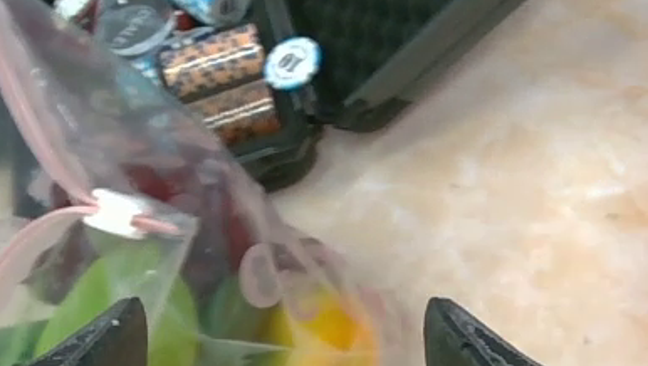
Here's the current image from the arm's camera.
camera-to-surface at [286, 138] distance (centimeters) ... 47.3
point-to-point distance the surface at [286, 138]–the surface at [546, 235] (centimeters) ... 17.7
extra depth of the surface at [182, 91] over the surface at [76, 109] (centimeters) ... 30.0
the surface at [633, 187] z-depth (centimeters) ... 46.7
